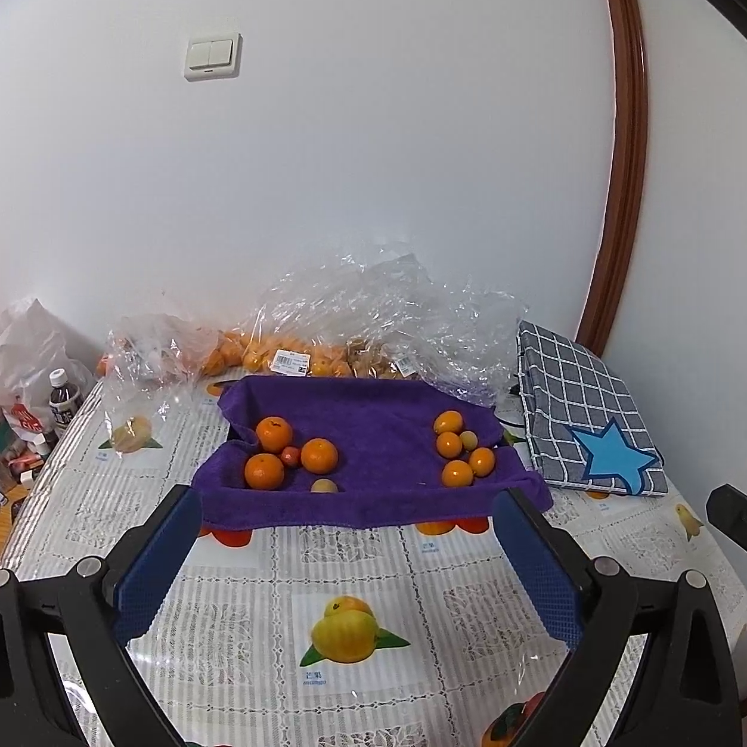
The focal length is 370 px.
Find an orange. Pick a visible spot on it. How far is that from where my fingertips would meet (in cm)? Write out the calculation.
Where the fingertips would meet: pixel (346, 481), depth ≈ 13.1 cm
Orange: pixel (262, 471), depth ≈ 35.5 cm
Ahead = object depth − fingertip depth = 35.5 − 13.1 = 22.4 cm
Right of the fingertips ≈ -8.5 cm
Down from the fingertips ≈ 5.1 cm
Distance = √(ahead² + right² + down²) = √(22.4² + (-8.5)² + 5.1²) = 24.5 cm
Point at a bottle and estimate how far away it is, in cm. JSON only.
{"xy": [67, 398], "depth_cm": 45.3}
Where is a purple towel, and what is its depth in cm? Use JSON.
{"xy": [378, 422], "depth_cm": 48.3}
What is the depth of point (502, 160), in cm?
52.4
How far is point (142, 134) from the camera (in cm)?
42.7
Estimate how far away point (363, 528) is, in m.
0.34
